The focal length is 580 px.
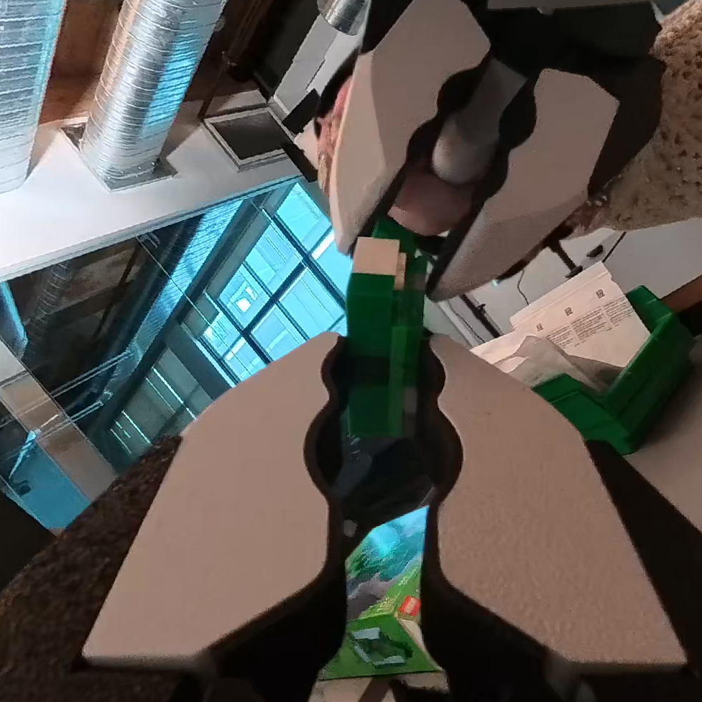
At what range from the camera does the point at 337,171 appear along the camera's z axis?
14.8 cm

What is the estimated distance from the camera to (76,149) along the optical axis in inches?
138.73

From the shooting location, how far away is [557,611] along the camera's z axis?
65mm

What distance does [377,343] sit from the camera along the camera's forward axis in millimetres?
121

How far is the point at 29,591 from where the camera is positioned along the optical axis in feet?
0.230

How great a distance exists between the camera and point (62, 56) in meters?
3.569

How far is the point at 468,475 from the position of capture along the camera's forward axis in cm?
8.6

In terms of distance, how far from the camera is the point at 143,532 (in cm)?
7.8

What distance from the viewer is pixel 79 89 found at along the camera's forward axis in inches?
147.24
